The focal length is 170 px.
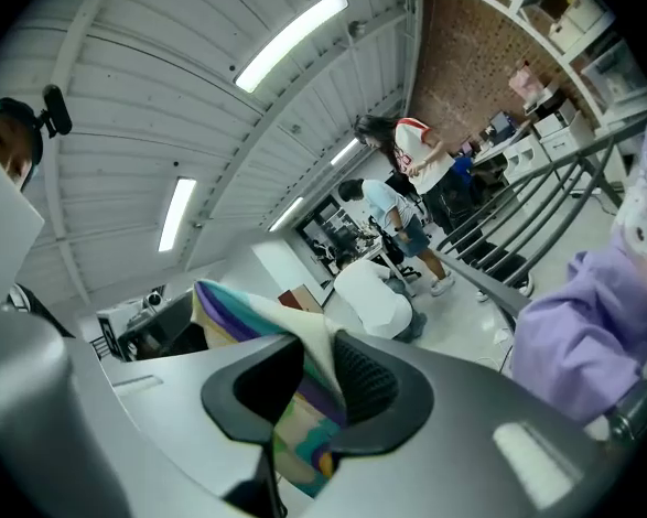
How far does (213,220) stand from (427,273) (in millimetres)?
3390

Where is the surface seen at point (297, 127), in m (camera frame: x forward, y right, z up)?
(2.083, -0.388, 1.999)

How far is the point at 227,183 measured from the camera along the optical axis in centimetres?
196.4

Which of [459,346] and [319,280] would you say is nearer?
[459,346]

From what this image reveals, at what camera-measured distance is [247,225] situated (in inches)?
148.49

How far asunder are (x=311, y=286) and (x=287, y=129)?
378.7 cm

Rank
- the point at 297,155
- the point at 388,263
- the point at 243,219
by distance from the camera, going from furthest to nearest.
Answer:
the point at 243,219 → the point at 297,155 → the point at 388,263

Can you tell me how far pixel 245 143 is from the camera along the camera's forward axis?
5.654 ft

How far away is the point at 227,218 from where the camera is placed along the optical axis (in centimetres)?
292.8

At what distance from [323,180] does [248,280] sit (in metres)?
3.229

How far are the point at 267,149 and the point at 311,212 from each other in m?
2.754

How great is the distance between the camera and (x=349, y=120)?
273.2 cm

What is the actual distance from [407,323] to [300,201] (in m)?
3.172

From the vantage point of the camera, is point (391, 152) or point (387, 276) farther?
point (387, 276)

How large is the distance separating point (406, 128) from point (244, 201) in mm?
2961

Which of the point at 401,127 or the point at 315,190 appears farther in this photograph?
the point at 315,190

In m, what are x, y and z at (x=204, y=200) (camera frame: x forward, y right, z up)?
(2.092, -1.806, 0.884)

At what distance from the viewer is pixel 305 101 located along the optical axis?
174.2cm

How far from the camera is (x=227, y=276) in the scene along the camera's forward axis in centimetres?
413.1

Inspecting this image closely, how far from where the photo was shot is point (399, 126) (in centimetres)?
77.4

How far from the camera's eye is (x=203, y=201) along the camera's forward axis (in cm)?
208.7

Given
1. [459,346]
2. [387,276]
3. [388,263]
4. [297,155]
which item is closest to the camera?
[459,346]

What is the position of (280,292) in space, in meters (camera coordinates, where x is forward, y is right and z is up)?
(3.736, -0.989, -0.784)
